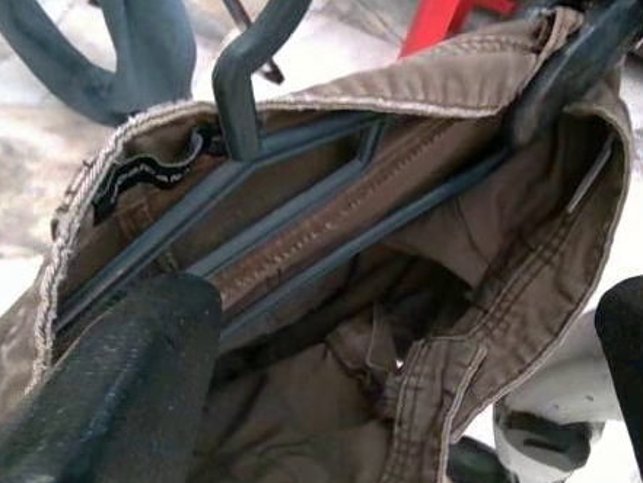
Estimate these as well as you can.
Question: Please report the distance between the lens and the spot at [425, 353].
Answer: That's 10.4 in.

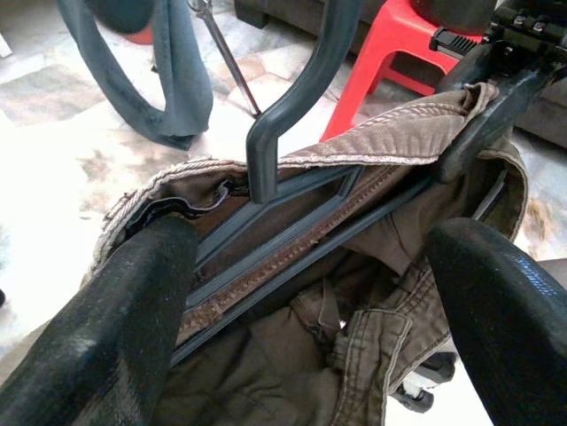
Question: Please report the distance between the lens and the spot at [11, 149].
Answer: That's 38.5 in.

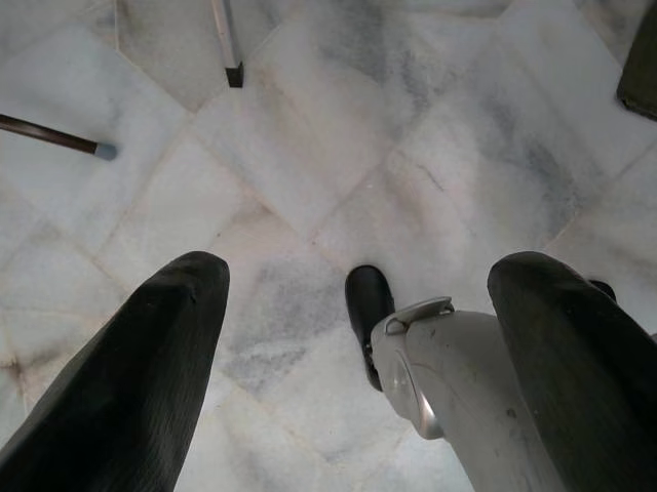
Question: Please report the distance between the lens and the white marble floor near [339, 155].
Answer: That's 25.2 in.

